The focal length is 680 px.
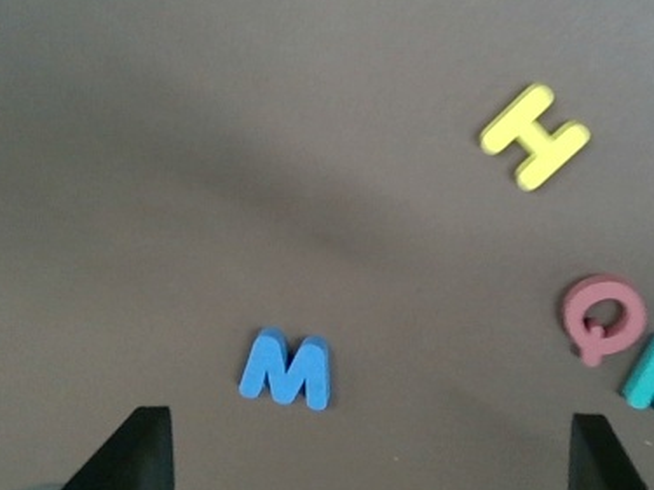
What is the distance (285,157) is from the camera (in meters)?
0.272

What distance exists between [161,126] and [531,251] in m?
0.157

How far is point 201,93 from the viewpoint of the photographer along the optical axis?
0.268 m

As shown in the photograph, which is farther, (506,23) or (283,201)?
(283,201)

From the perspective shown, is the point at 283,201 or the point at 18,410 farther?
the point at 18,410

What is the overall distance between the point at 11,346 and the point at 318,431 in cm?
14.1

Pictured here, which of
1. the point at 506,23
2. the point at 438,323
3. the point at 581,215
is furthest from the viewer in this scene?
the point at 438,323

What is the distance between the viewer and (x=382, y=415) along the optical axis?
1.003ft

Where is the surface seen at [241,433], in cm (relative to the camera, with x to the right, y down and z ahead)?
(-3.7, 8.4, 32.0)

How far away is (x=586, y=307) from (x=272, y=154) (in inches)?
5.54

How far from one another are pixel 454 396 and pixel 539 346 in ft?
0.144

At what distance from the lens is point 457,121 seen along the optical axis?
0.255 metres

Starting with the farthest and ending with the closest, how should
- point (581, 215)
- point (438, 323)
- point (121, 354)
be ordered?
point (121, 354) → point (438, 323) → point (581, 215)

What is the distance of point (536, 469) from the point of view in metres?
0.303

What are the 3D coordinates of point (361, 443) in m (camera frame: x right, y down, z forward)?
(0.017, 0.089, 0.312)

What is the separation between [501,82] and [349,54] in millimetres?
59

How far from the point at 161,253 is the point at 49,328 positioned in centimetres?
6.5

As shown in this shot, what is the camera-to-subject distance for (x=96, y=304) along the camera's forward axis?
12.14 inches

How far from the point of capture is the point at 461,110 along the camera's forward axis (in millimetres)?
254

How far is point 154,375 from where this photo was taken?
0.316m

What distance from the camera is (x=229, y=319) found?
0.301m

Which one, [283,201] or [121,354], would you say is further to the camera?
[121,354]

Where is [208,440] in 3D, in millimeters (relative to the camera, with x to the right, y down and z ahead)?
(-52, 88, 324)
